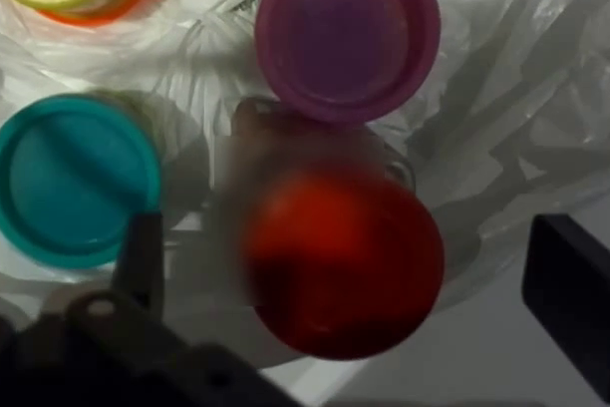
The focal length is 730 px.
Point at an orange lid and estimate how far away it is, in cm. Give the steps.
Position in the image: (343, 243)
Edge pixels: (245, 263), (443, 263)
Span in the image = 443 − 245 = 198 px
Actual span ≈ 4.2 cm
Distance = focal length × actual span / span in the image = 730 × 4.2 / 198 = 15.5 cm
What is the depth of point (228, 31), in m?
0.245
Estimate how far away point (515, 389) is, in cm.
28.7
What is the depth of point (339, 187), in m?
0.159
